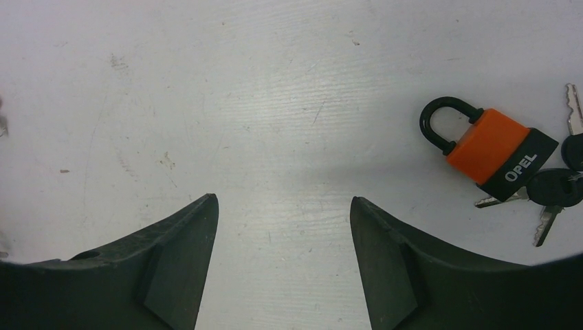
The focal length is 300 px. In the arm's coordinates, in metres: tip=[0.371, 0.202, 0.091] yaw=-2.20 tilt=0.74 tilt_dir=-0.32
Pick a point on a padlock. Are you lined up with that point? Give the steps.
Padlock: pixel (502, 150)
Spot straight below the gripper: (315, 169)
Offset right in the picture: about 0.118 m
Offset up in the picture: about 0.022 m
Picture right, in the arm's axes = (cos(yaw), sin(yaw)) = (cos(-2.20), sin(-2.20)) = (-0.589, -0.808)
Picture up, in the arm's axes = (-sin(yaw), cos(yaw)) = (0.808, -0.589)
Move = offset right * picture right + offset up * picture up = 0.118 * (-0.589, -0.808) + 0.022 * (0.808, -0.589) = (-0.052, -0.108) m
New position = tip + move = (0.371, 0.202) + (-0.052, -0.108) = (0.319, 0.094) m
Length of the move = sqrt((-0.052)^2 + (-0.108)^2) = 0.120 m
Lined up (within 0.02 m)? 0.120 >= 0.02, so no
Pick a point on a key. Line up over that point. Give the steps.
Key: pixel (551, 211)
Spot straight below the gripper: (315, 169)
Offset right in the picture: about 0.159 m
Offset up in the picture: about -0.019 m
Picture right, in the arm's axes = (cos(yaw), sin(yaw)) = (cos(-2.20), sin(-2.20)) = (-0.589, -0.808)
Picture up, in the arm's axes = (-sin(yaw), cos(yaw)) = (0.808, -0.589)
Move = offset right * picture right + offset up * picture up = 0.159 * (-0.589, -0.808) + (-0.019) * (0.808, -0.589) = (-0.109, -0.117) m
New position = tip + move = (0.371, 0.202) + (-0.109, -0.117) = (0.262, 0.085) m
Length of the move = sqrt((-0.109)^2 + (-0.117)^2) = 0.160 m
Lined up already (within 0.02 m)? 0.160 >= 0.02, so no
